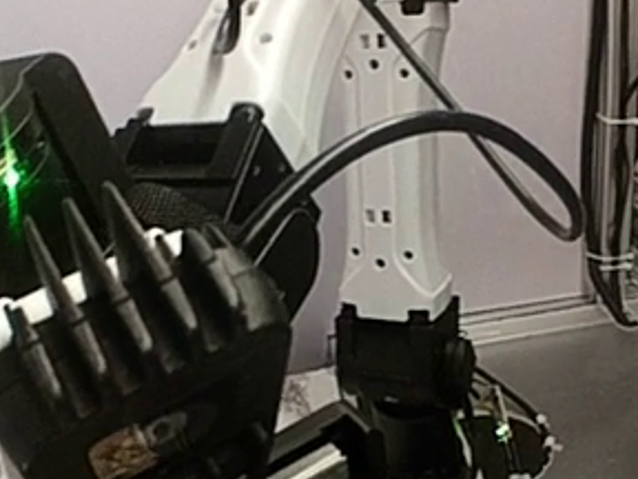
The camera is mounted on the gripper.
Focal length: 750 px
- the spot at pixel (94, 27) to the spot at pixel (320, 391) straight line (cm): 37.8
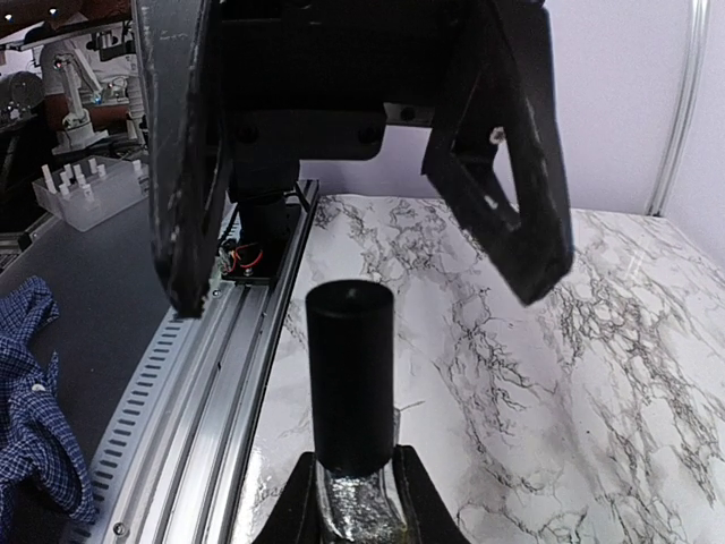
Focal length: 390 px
- the spot at pixel (548, 396) to the spot at pixel (239, 270) straight line (cm): 36.0
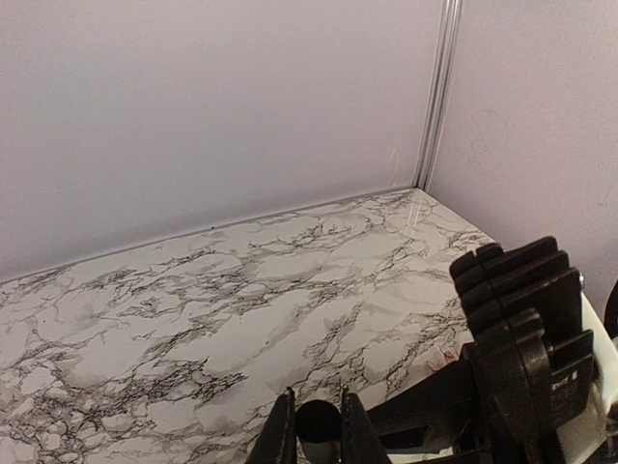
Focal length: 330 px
- the spot at pixel (478, 49) to the spot at pixel (289, 175) straight line (cm): 51.3
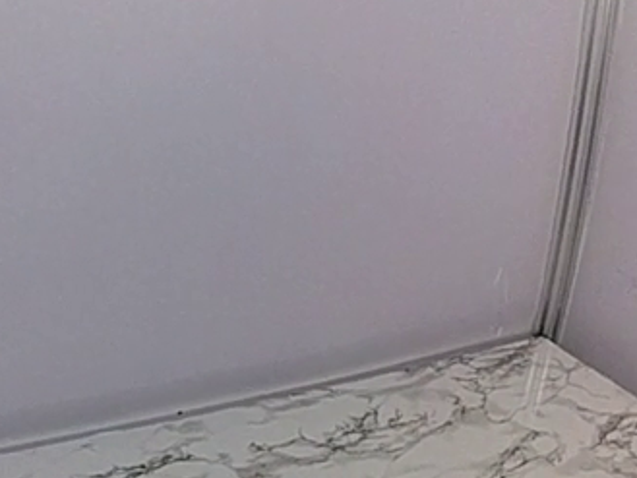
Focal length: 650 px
- the spot at pixel (442, 24) to the spot at pixel (581, 360) straight line (cm): 51.4
